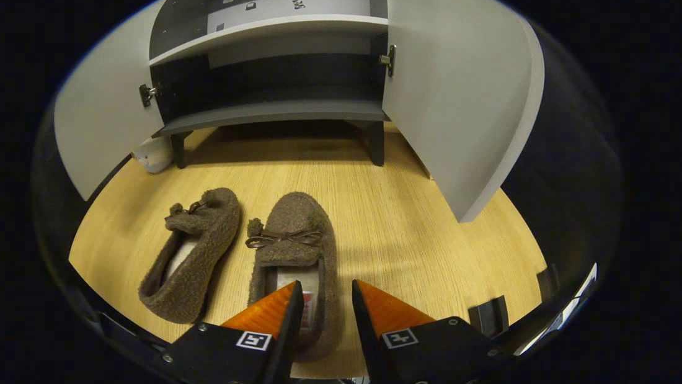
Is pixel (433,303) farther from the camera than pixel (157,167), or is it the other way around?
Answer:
Pixel (157,167) is further.
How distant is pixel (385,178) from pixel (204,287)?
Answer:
368 millimeters
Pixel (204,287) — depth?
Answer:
Somewhere near 168 millimeters.
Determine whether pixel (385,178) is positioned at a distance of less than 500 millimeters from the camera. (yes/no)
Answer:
yes
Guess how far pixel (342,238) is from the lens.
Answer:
Looks like 281 millimeters.
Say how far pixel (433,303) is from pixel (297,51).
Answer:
Approximately 708 millimeters.
